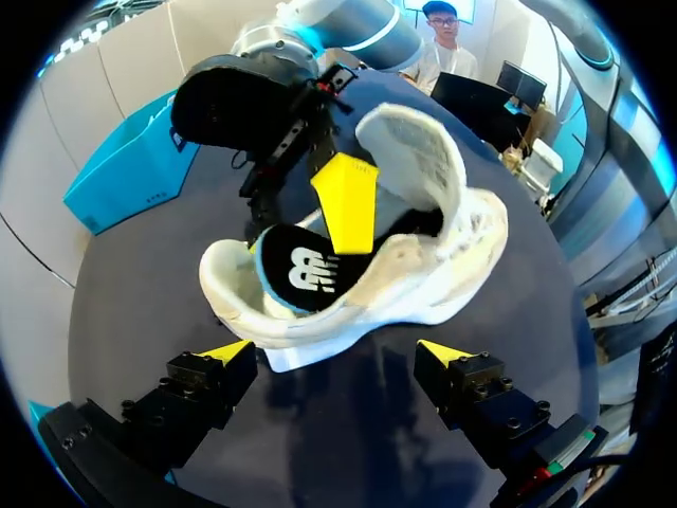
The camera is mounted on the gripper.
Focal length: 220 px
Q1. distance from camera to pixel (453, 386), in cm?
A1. ~6.6 cm.

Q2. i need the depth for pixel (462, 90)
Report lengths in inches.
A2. ~22.2 in.

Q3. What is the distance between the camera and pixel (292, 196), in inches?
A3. ~11.5 in.

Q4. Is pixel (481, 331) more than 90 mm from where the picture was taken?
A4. Yes.

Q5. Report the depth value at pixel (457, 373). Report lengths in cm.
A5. ~6.6 cm.

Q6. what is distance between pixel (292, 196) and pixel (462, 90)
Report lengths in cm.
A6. ~81.6 cm.

